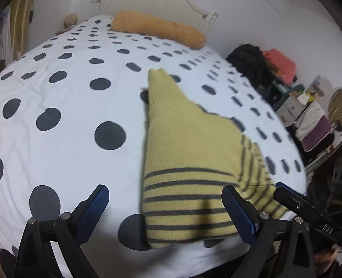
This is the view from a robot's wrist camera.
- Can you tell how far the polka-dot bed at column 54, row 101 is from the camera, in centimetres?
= 22.1
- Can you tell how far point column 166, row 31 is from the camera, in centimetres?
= 91.9
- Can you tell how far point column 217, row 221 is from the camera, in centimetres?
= 12.9
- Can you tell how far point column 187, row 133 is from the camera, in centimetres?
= 20.2
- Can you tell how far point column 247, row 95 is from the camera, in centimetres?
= 69.7
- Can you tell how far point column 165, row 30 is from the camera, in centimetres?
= 91.5
